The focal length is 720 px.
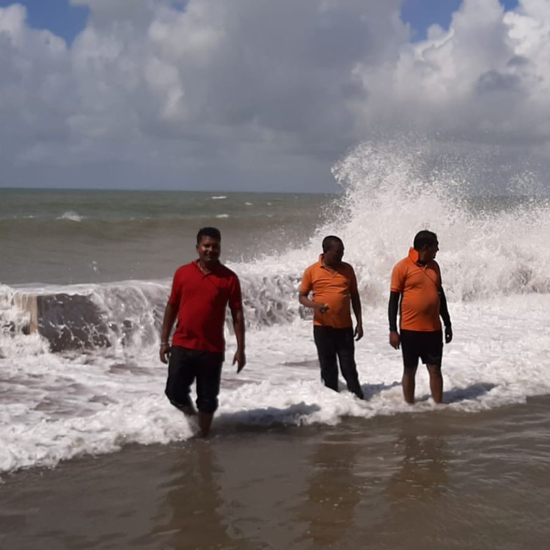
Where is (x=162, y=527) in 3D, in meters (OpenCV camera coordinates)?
(-0.59, 1.33, 3.80)

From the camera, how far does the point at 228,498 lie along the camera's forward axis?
4.20m

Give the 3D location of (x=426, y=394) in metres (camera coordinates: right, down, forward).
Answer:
(1.41, 1.11, 6.69)

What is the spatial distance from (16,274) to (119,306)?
24.6 ft

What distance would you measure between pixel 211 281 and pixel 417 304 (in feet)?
6.29

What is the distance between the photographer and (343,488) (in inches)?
170

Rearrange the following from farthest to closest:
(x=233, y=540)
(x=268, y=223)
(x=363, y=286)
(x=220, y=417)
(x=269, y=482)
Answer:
(x=268, y=223) > (x=363, y=286) > (x=220, y=417) > (x=269, y=482) > (x=233, y=540)

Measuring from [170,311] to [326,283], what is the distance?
5.07 feet

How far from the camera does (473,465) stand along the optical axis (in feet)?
15.5

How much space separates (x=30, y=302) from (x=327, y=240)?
4.06 m

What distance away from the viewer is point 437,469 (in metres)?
4.67

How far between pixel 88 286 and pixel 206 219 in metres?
29.1

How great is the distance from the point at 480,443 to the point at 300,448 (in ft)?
4.33

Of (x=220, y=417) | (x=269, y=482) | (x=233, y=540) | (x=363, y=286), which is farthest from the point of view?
(x=363, y=286)

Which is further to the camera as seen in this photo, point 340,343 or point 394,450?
point 340,343

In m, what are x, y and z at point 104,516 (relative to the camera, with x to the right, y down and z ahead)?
(-0.94, 1.32, 3.94)

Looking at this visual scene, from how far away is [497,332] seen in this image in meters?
10.4

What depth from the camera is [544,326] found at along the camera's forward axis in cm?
1096

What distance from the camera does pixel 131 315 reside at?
8977 mm

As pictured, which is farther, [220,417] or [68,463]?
[220,417]

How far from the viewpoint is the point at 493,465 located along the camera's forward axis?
15.5ft

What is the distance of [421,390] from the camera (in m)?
6.82
